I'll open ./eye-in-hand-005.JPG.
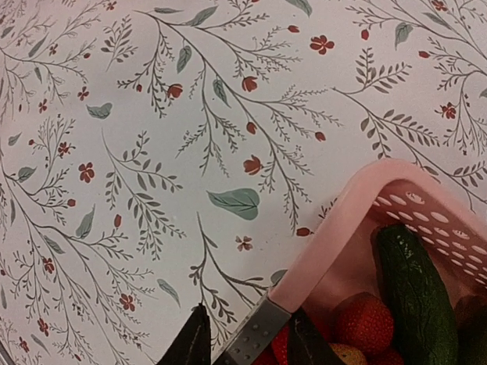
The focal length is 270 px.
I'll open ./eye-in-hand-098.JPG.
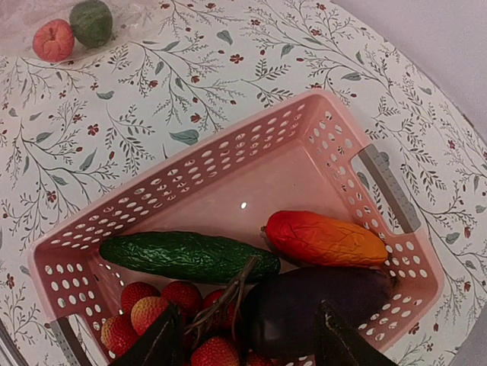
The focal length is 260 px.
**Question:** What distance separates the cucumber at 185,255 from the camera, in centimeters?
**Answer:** The cucumber at 185,255 sits 20 centimeters from the camera.

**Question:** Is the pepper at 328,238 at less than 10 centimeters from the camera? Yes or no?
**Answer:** no

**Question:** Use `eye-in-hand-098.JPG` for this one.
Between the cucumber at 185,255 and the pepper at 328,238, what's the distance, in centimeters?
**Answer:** The estimated distance from the pepper at 328,238 to the cucumber at 185,255 is 12 centimeters.

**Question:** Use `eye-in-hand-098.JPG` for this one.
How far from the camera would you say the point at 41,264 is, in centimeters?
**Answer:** In camera coordinates, the point at 41,264 has a depth of 16 centimeters.

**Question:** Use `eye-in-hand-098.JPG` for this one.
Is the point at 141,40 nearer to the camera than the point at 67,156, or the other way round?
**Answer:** Between the point at 67,156 and the point at 141,40, the one closer to the camera is the point at 67,156.

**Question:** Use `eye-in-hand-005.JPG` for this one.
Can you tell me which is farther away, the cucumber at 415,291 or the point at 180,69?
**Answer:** In terms of distance to the camera, between the cucumber at 415,291 and the point at 180,69 the larger belongs to the point at 180,69.

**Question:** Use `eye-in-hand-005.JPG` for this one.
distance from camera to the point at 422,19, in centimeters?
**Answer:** The distance between the lens and the point at 422,19 is 16 centimeters.

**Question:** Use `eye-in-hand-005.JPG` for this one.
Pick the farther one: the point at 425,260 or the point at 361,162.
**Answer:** Given the point at 425,260 and the point at 361,162, the farther one from the lens is the point at 361,162.

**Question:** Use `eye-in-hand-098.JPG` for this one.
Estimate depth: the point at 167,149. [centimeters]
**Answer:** The point at 167,149 sits 27 centimeters from the camera.

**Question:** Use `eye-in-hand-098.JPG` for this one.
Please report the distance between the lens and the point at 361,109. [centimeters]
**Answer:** The range from the camera to the point at 361,109 is 30 centimeters.

